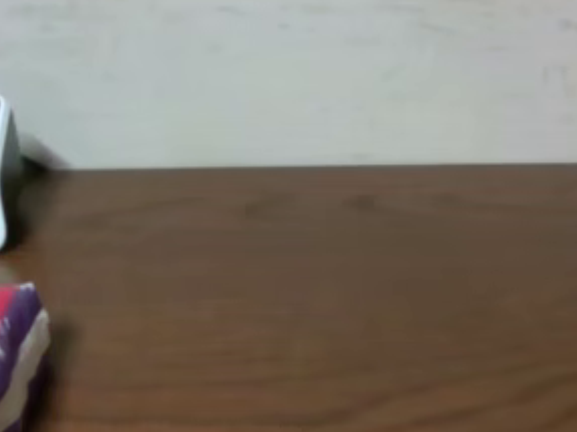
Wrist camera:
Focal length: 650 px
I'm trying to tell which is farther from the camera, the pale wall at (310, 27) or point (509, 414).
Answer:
The pale wall at (310, 27), I'd say.
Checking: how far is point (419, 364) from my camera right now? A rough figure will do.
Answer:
Depth: 14 inches.
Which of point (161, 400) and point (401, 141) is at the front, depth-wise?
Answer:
Going with point (161, 400).
